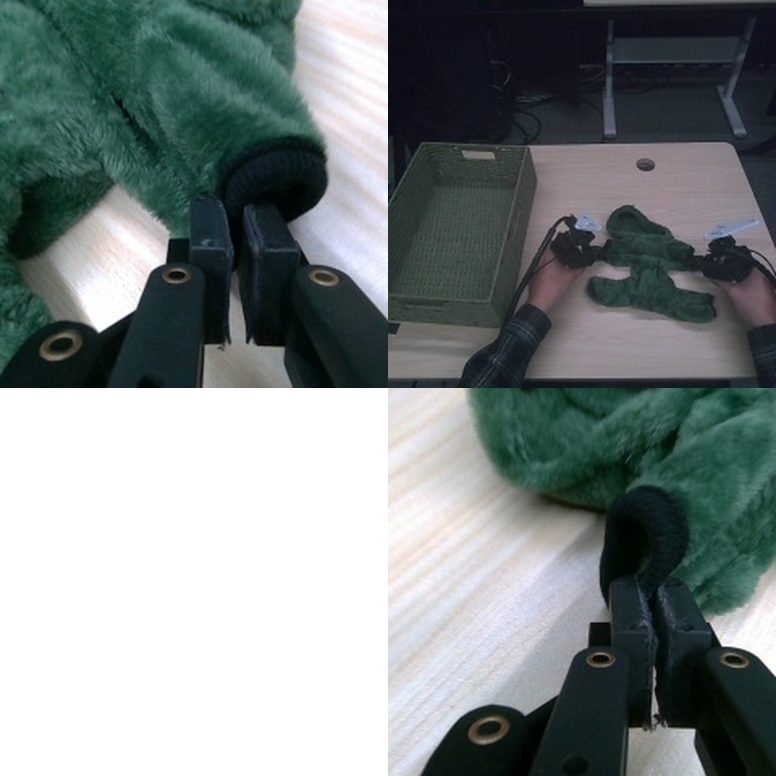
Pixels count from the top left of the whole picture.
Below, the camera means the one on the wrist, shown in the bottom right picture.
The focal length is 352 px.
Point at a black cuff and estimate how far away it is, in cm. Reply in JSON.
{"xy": [644, 534], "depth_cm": 9.4}
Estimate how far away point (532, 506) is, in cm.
14.2
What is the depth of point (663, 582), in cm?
9.3
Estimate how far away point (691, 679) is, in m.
0.077
